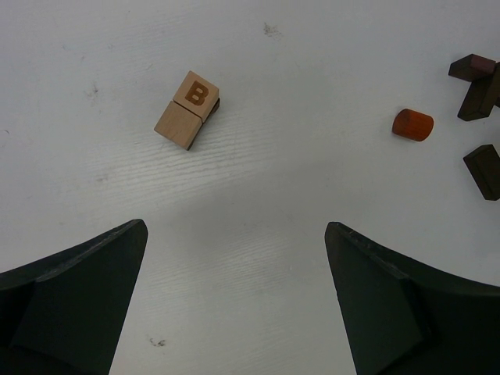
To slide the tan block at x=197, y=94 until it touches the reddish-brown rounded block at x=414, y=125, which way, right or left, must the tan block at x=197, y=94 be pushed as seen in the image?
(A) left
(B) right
B
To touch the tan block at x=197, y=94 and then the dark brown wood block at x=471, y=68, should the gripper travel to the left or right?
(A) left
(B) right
B
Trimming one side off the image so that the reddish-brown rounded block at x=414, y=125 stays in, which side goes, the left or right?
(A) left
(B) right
A
